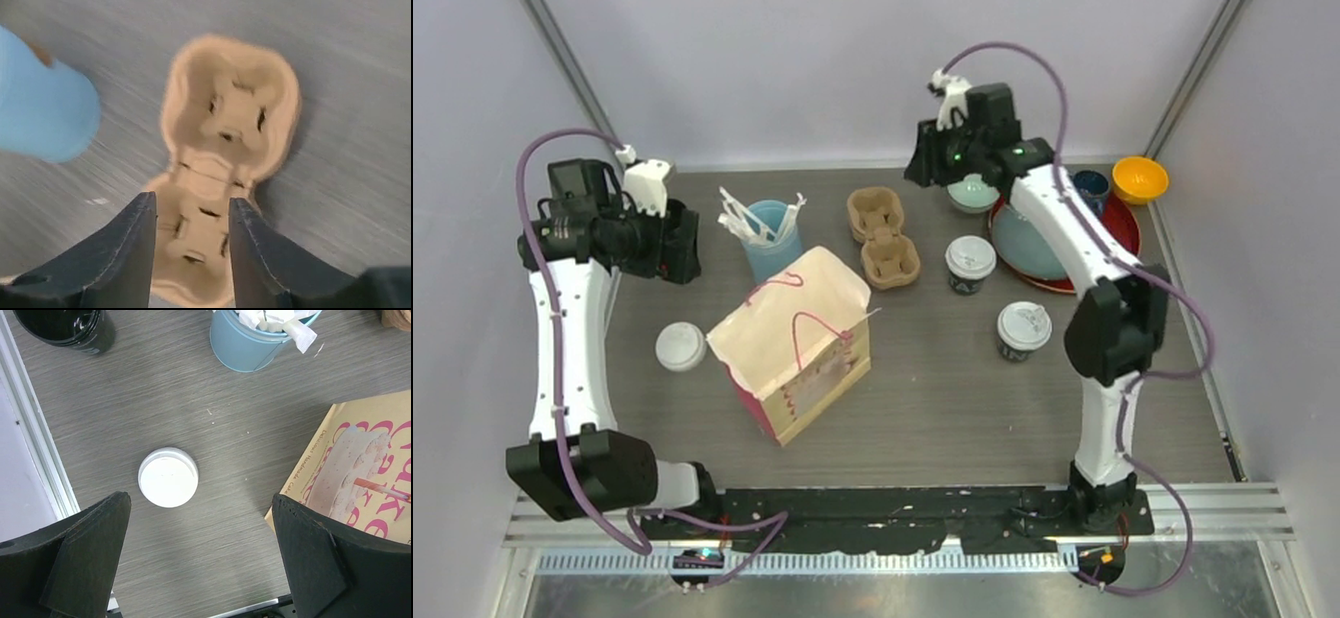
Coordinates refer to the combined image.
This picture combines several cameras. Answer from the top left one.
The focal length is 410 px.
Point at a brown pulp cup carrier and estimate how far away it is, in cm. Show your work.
Location: (223, 154)
Opposite edges: (176, 304), (247, 44)
Size in the image = sqrt((247 - 176)**2 + (304 - 44)**2) = 270 px
Real size ~ 21.0 cm
Depth = focal length * real size / size in the image = 410 * 21.0 / 270 = 31.9 cm
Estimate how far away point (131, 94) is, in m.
0.430
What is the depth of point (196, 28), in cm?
41.8
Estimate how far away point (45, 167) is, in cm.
45.0
